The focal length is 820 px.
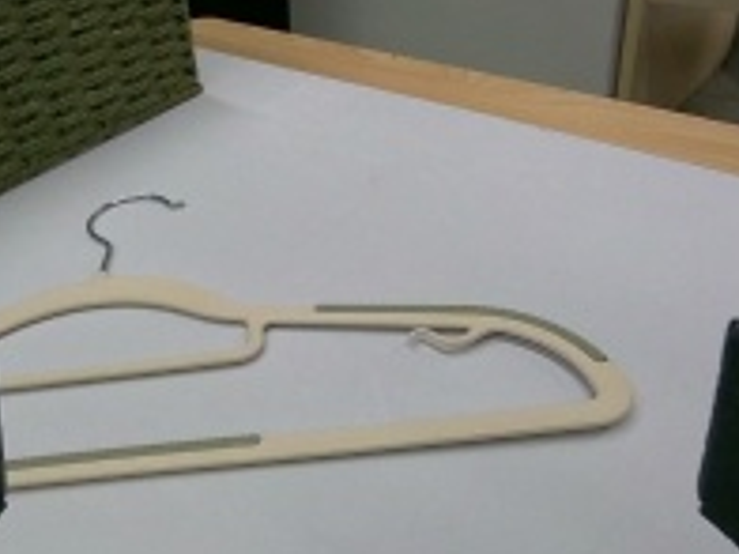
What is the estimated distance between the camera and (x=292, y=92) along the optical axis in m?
0.55

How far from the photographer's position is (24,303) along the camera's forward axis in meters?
0.37

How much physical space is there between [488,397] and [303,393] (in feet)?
0.23

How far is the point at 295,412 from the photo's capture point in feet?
1.02

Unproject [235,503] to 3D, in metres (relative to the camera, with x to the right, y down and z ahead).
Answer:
(-0.046, 0.078, 0.275)

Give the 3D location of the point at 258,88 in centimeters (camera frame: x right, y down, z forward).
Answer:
(-7.7, -12.9, 56.2)

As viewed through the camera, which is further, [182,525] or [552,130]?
[552,130]

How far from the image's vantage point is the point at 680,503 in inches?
10.63

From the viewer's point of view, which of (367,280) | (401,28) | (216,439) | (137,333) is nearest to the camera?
(216,439)

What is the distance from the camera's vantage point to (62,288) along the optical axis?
0.38m

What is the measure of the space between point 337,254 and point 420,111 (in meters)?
0.16

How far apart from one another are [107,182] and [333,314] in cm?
19.1

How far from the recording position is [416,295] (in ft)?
1.19

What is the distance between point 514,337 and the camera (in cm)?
33.9

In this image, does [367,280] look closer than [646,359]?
No

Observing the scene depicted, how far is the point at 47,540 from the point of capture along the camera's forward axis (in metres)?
0.26

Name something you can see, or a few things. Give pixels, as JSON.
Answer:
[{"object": "flat hanger", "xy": [235, 401]}]

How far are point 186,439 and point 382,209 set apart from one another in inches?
6.85
